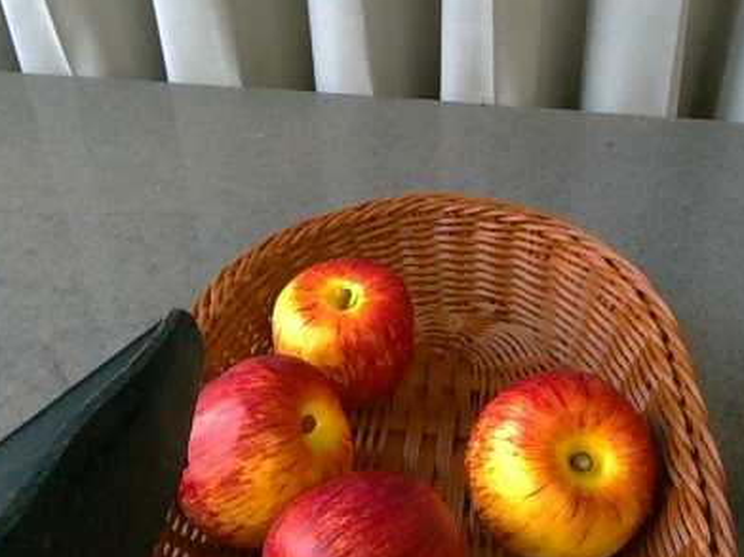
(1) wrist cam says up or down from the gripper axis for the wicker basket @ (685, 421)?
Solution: down
